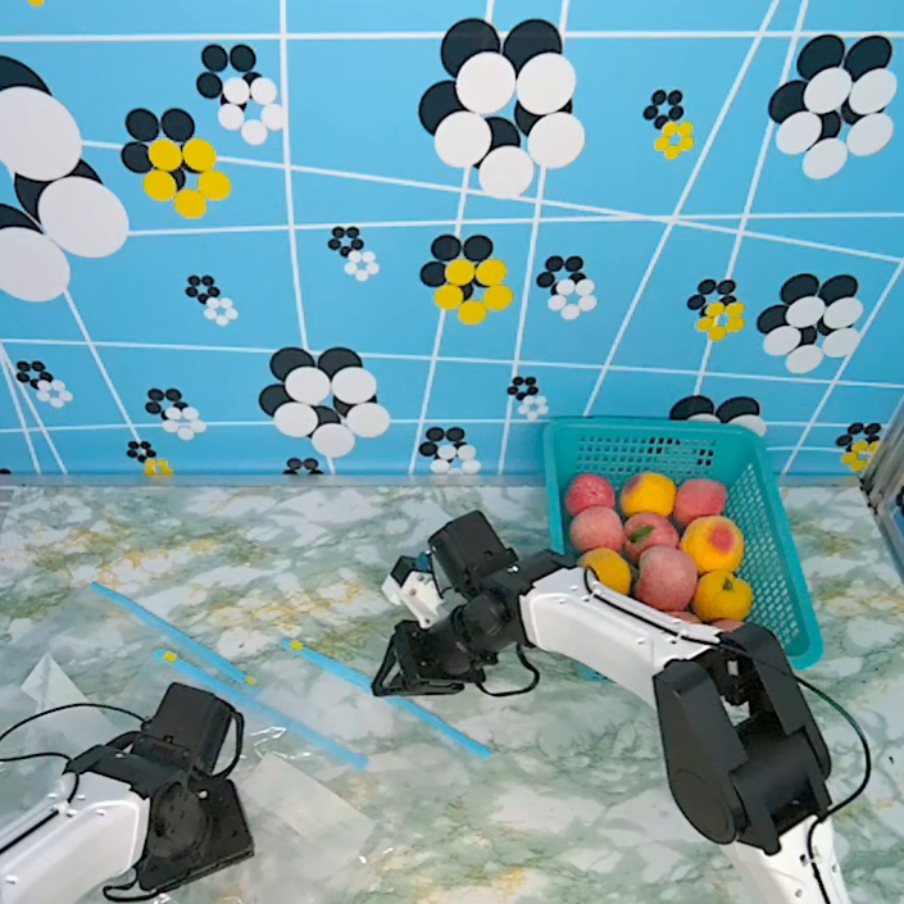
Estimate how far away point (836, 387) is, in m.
1.166
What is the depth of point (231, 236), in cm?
101.2
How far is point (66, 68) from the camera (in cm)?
88.1
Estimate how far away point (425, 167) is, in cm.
95.6
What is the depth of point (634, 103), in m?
0.911
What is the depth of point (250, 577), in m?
1.135
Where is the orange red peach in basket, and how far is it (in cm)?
(713, 543), 107.8 cm
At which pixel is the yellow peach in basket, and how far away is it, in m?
(652, 493), 1.139 m
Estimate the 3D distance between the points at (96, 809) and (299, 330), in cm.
67.4
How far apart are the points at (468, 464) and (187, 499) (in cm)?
37.3
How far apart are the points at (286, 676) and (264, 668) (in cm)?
2.7
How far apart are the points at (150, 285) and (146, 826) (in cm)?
64.8
